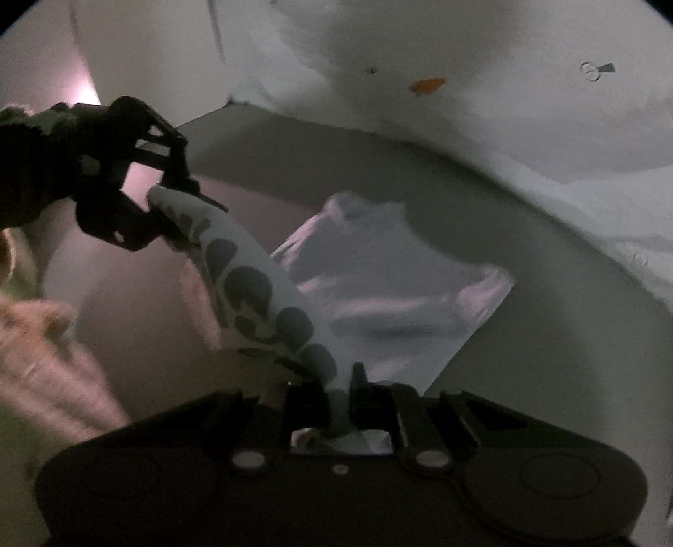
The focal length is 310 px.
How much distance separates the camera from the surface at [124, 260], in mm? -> 422
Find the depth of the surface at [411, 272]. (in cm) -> 36.1
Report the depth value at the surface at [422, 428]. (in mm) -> 69
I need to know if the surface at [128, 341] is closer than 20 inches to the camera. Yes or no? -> Yes.
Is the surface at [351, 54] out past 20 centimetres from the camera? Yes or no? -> Yes.
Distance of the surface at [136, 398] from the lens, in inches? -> 11.4
